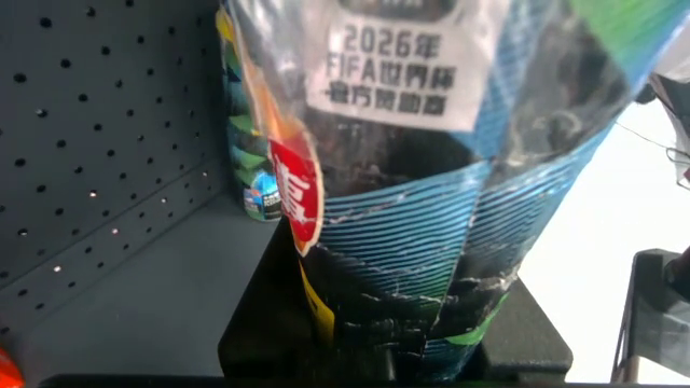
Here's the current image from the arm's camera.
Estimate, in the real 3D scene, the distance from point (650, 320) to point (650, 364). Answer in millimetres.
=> 48mm
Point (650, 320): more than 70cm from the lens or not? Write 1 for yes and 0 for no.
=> 0
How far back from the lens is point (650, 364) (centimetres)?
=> 33.4cm
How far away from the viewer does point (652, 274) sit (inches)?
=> 15.3in
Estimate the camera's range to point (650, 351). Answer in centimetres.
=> 34.1cm
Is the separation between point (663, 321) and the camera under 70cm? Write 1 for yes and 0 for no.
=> 1
